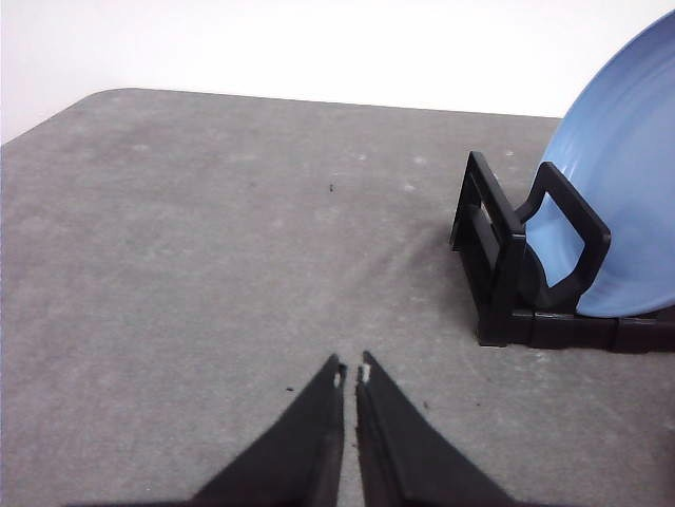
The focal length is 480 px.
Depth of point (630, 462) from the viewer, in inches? 9.2 in.
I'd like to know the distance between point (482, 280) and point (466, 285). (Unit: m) 0.035 m.
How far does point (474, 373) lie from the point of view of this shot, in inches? 10.9 in.
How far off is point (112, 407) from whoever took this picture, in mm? 245 mm.
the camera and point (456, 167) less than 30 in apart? Yes.
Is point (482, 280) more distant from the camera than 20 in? No.
